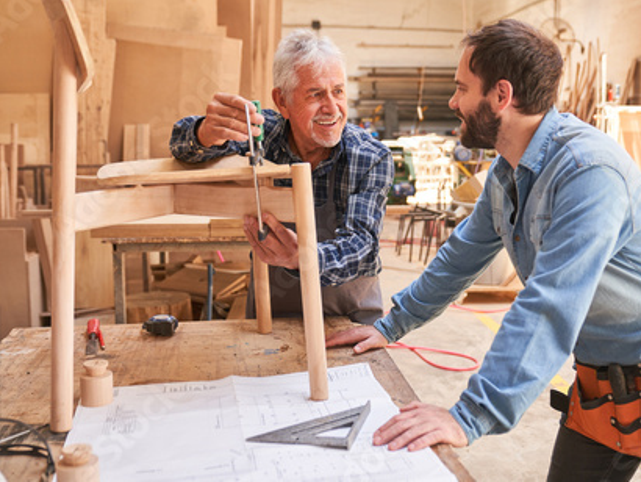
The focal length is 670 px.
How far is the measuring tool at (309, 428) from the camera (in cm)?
125.6
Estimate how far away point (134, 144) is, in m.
5.98
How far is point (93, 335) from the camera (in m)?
1.78
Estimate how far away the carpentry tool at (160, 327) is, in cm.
186.6
